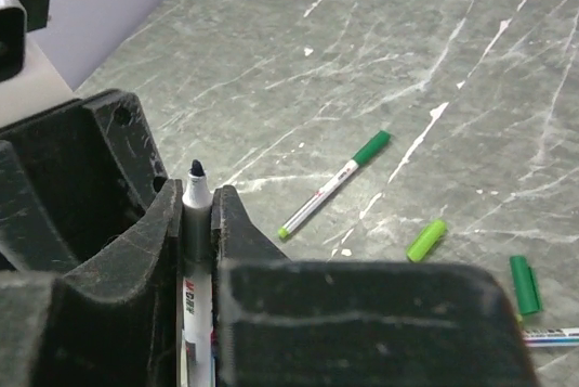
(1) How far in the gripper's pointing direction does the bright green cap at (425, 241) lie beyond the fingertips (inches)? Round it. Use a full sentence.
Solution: Counting only the direction the gripper points, the bright green cap at (425, 241) is ahead of the jaw tips by 4 inches.
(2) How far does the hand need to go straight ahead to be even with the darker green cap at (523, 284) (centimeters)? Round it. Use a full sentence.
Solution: Counting only the direction the gripper points, the darker green cap at (523, 284) is ahead of the jaw tips by 5 centimeters.
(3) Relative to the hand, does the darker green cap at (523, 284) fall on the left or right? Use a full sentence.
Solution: To line up with the darker green cap at (523, 284), the gripper must shift right.
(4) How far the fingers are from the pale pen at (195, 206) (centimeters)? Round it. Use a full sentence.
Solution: Distance from the claw tips to the pale pen at (195, 206) is estimated at 3 centimeters.
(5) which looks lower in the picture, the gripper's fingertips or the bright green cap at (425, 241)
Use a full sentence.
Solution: In the picture, the bright green cap at (425, 241) appears lower than the gripper's fingertips.
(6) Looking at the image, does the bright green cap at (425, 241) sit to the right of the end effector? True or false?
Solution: True.
